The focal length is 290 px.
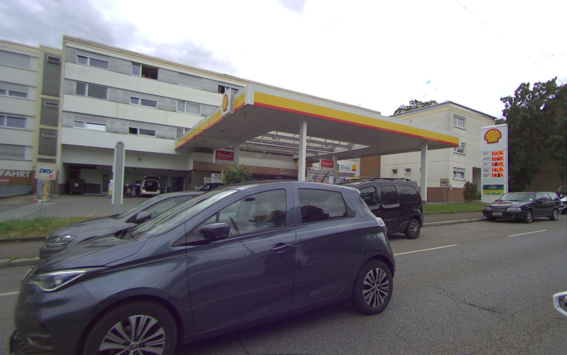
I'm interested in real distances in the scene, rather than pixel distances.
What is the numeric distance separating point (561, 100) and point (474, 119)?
604 inches

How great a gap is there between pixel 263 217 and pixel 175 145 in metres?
28.3

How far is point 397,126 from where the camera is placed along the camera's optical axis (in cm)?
1778

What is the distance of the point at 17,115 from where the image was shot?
86.7ft

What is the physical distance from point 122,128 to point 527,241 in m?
29.3

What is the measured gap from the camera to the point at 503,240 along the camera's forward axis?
27.8ft

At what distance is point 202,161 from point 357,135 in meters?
15.5

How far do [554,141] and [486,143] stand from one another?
81.6 ft

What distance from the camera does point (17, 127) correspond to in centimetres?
2643

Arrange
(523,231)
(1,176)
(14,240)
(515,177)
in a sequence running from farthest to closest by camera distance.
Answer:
(515,177)
(1,176)
(523,231)
(14,240)

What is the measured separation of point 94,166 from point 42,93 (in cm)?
751

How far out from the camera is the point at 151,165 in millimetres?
29207

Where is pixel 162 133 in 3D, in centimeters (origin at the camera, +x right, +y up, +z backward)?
(-1207, 436, -2853)

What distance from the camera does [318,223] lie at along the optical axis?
349cm

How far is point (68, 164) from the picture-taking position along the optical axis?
29.6 metres

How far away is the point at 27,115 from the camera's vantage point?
26762mm

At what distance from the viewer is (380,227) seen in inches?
142

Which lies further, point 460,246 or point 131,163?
point 131,163

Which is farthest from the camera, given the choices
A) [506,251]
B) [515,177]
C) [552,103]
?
[515,177]

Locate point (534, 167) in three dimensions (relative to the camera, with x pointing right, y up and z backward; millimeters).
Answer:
(36682, 1727, -42934)

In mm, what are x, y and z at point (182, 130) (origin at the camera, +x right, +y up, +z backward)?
(-10513, 4827, -29478)

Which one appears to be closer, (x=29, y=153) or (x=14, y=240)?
(x=14, y=240)

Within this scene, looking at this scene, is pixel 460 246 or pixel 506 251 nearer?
pixel 506 251
